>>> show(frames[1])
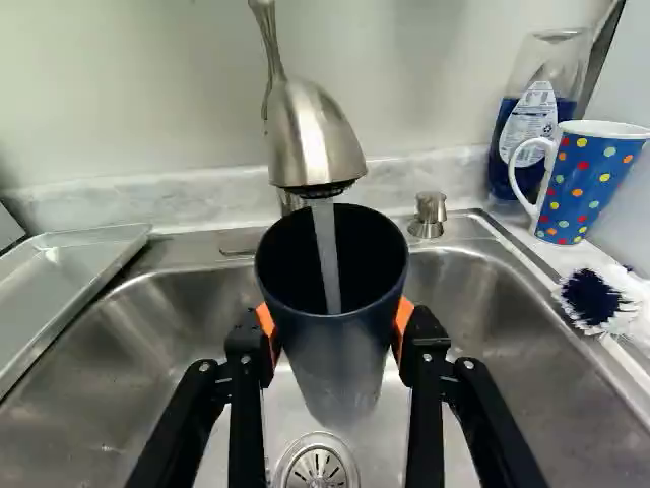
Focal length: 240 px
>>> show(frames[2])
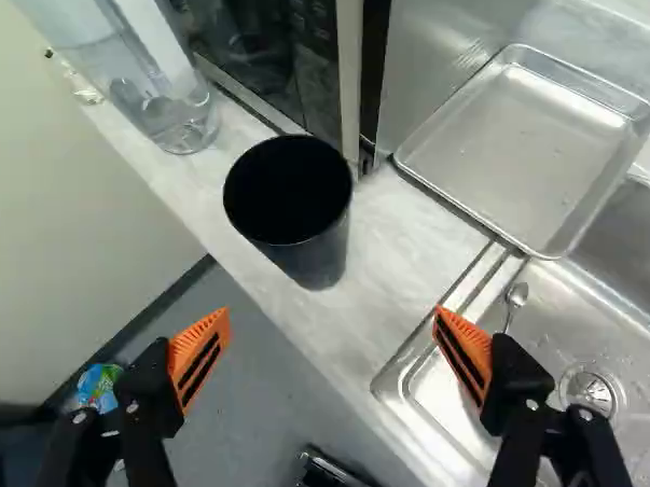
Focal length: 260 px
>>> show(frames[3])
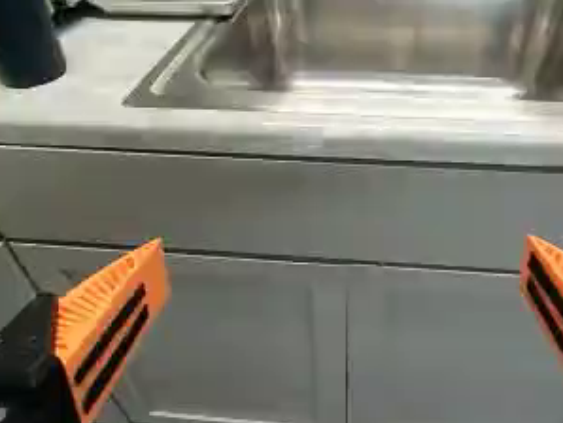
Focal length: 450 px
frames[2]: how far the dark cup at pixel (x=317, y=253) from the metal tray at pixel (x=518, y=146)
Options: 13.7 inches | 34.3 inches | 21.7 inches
13.7 inches
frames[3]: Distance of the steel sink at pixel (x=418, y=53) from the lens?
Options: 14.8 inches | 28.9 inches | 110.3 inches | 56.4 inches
28.9 inches
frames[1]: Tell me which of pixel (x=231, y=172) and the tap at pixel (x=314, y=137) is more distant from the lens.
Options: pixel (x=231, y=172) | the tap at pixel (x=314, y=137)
pixel (x=231, y=172)
